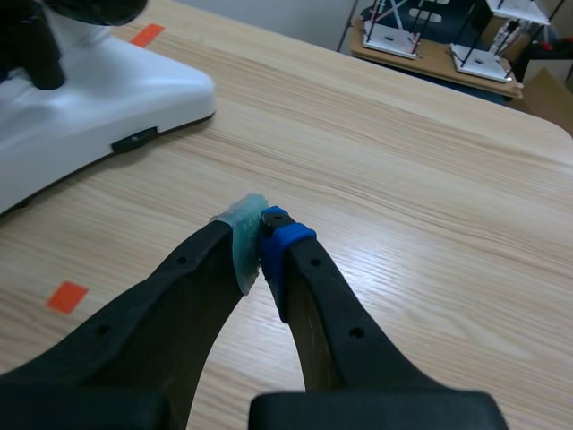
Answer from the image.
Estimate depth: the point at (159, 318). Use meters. about 0.07 meters
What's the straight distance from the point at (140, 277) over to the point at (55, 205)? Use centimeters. about 10 centimeters
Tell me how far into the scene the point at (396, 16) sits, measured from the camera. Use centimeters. about 103 centimeters
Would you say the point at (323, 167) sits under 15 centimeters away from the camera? no
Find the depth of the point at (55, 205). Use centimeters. about 28 centimeters
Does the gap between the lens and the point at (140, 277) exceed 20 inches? no
